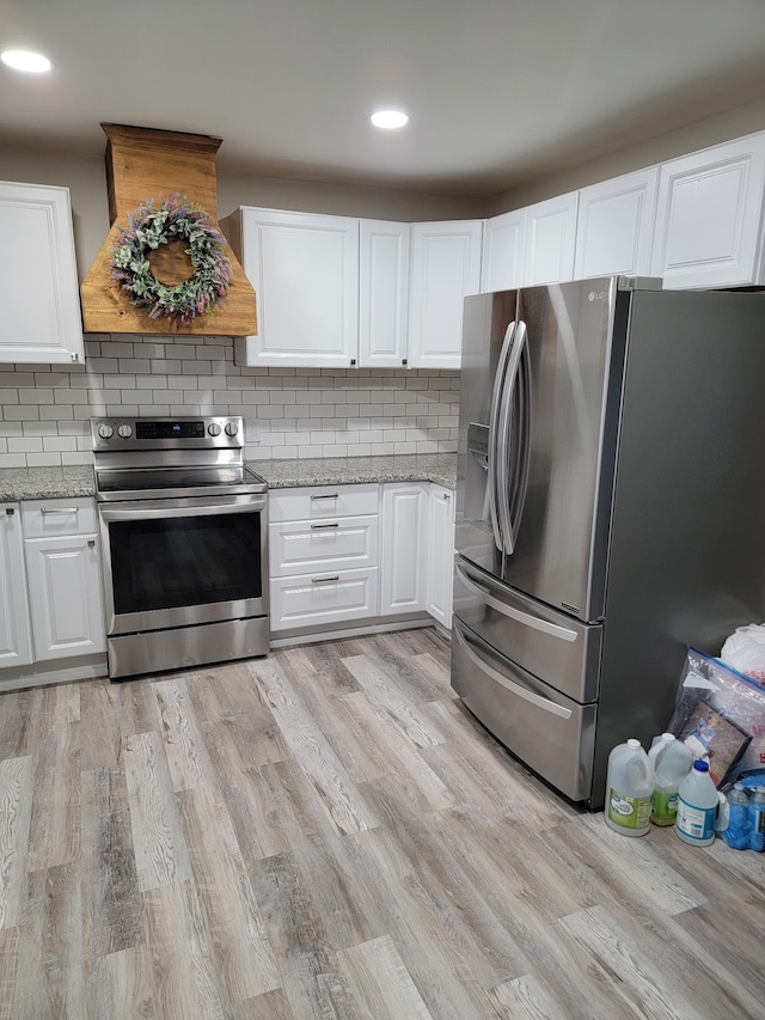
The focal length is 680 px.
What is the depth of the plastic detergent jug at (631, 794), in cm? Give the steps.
Endpoints: (633, 738), (626, 835)
Physical span: about 31.2 cm
Apparent span = sqrt((633 - 626)^2 + (835 - 738)^2) = 97 px
Distance from the camera = focal length * physical span / apparent span = 680 * 31.2 / 97 = 218.7 cm
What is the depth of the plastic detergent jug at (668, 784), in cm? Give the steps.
Endpoints: (676, 739), (651, 822)
Physical span: about 28.7 cm
Apparent span = sqrt((676 - 651)^2 + (822 - 739)^2) = 87 px
Distance from the camera = focal length * physical span / apparent span = 680 * 28.7 / 87 = 224.3 cm
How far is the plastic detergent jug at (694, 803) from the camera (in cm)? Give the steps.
Endpoints: (702, 759), (693, 846)
Physical span: about 27.2 cm
Apparent span = sqrt((702 - 693)^2 + (846 - 759)^2) = 87 px
Distance from the camera = focal length * physical span / apparent span = 680 * 27.2 / 87 = 212.6 cm
